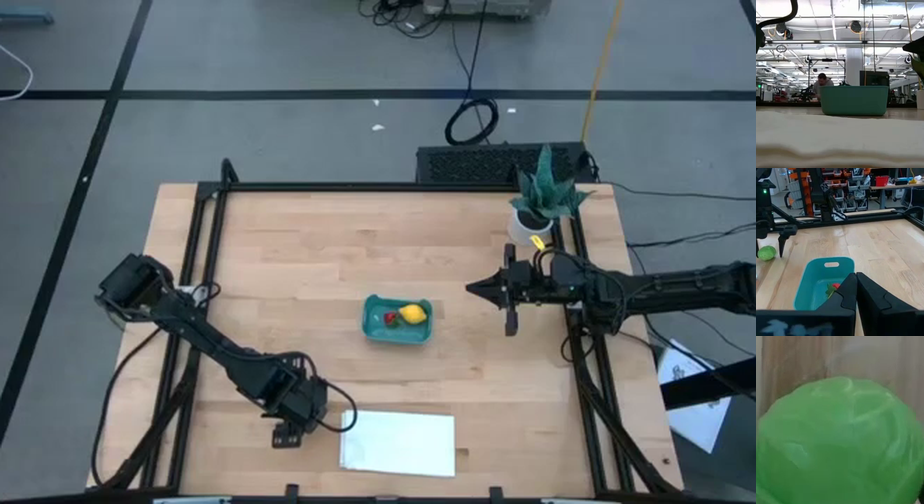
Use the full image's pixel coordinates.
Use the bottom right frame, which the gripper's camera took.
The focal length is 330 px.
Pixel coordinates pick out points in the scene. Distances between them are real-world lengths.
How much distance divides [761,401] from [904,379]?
0.048 metres

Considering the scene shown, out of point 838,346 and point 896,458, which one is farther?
point 838,346

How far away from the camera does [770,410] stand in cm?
8.8

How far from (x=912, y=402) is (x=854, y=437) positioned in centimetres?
4.3

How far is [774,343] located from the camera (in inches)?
3.83

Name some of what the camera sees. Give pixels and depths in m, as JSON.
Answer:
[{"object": "green ball", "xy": [834, 467], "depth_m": 0.078}]

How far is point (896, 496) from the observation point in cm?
8.3

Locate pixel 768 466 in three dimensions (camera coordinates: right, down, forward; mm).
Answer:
(-18, 12, 81)

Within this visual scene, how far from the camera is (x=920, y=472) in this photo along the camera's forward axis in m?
0.088

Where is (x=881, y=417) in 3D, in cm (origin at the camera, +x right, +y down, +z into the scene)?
(1.0, -0.1, 8.2)

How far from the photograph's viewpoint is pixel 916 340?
0.358 ft

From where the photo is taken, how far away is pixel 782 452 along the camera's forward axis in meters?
0.079

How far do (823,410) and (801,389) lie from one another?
0.012m

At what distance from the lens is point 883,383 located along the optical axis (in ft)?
0.363

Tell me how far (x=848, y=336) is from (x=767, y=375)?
2.8 cm

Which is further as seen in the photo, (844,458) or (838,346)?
(838,346)

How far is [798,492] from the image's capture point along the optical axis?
0.079 meters
